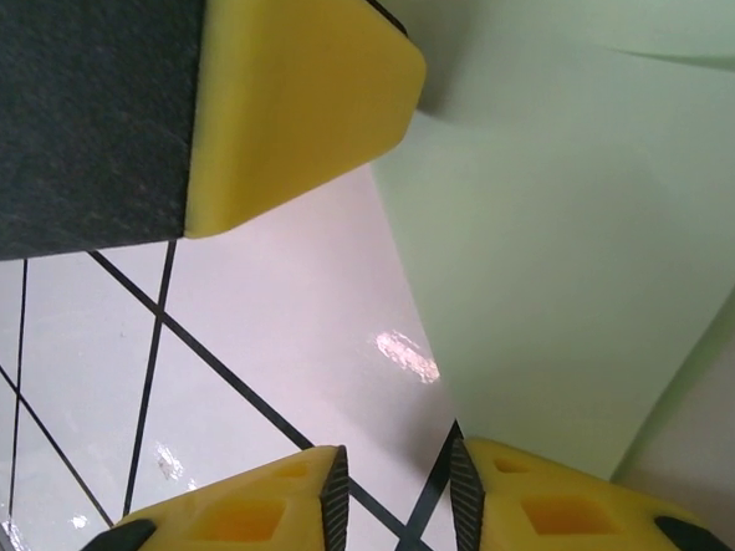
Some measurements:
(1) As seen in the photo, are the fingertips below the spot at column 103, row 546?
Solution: no
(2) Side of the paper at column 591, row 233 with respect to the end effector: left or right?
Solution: right
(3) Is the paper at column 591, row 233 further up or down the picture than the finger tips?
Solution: up
